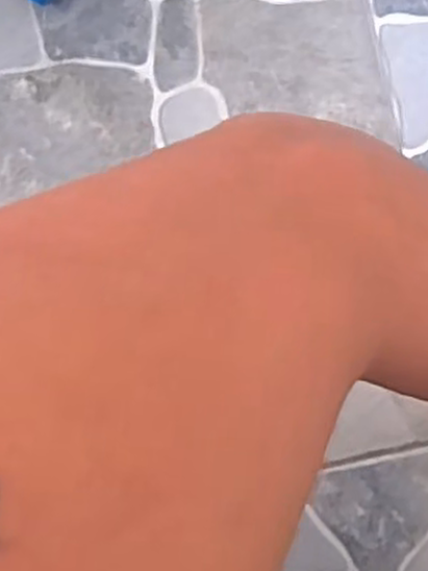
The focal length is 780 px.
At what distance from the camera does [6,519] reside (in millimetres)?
113

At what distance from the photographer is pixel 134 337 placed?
13.8cm

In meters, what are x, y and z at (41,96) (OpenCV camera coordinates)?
(-0.119, -0.132, 0.541)

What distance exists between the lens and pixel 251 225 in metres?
0.17

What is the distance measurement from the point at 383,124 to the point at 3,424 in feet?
1.42

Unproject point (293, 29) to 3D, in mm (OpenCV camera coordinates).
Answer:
(53, -174, 511)

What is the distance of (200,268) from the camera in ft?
0.51

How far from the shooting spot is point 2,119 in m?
0.55

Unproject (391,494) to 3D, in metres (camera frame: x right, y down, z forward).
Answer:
(0.116, 0.132, 0.532)

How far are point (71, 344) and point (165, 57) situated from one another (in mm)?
429

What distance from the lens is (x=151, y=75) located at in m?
0.53

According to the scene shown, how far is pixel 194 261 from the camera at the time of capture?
156mm

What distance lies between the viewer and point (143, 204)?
0.541 feet

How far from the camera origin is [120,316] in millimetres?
138
